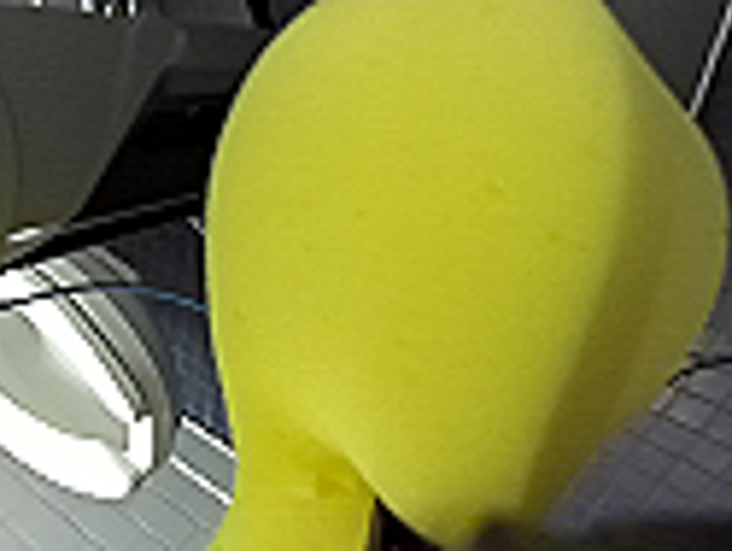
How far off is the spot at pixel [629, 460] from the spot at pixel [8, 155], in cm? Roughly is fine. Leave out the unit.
87
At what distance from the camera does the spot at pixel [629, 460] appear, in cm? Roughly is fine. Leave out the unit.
78
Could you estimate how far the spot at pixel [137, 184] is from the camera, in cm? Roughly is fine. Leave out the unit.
20
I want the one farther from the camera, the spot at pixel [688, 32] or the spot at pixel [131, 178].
spot at pixel [688, 32]
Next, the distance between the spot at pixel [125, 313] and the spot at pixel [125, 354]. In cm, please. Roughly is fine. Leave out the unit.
5
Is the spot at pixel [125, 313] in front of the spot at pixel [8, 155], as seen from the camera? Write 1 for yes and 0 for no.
0
